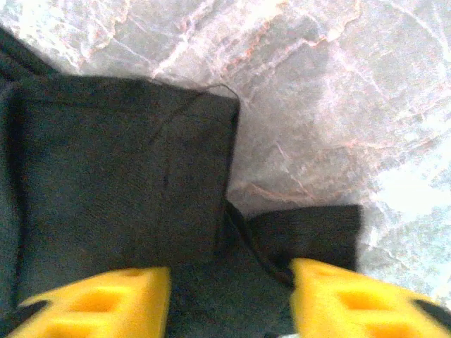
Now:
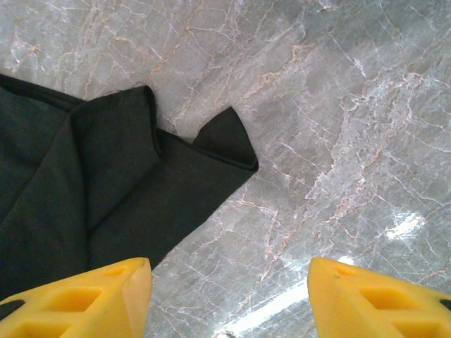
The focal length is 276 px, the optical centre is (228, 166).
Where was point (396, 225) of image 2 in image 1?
out of view
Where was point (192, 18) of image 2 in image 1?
out of view
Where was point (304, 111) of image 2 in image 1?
out of view
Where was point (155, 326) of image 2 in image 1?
out of view
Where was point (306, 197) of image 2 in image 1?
out of view
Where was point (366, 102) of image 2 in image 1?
out of view
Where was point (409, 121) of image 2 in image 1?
out of view
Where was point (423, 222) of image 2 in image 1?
out of view
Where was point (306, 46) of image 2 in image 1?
out of view
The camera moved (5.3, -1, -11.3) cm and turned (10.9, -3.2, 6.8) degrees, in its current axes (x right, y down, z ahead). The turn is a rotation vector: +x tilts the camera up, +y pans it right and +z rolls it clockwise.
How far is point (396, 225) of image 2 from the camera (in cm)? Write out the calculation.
Match in image 1: out of view, so can't triangulate
Estimated depth ≈ 17.4 cm
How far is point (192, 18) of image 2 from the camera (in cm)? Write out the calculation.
Match in image 1: out of view, so can't triangulate
Estimated depth ≈ 17.1 cm
